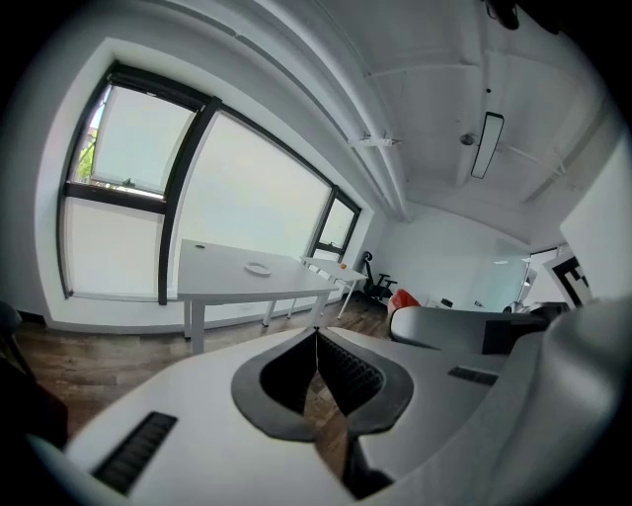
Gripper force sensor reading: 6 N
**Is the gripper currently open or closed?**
The gripper appears to be closed, with the tips of its fingers meeting.

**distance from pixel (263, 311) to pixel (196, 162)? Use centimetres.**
142.5cm

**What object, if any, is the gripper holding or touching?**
The gripper does not appear to be holding or touching any object.

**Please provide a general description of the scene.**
The scene is an indoor room with white walls, a wood-look floor, and exposed pipes along a white ceiling. White tables stand beside dark-framed windows with pale coverings, and a dark chair is visible in the background. The robot's gripper occupies the foreground.

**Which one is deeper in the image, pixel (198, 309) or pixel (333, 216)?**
Pixel (333, 216)

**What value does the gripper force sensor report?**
The gripper force sensor reports 6 N.

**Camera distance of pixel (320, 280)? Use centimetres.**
96.5cm

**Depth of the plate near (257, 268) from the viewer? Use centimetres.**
75.0cm

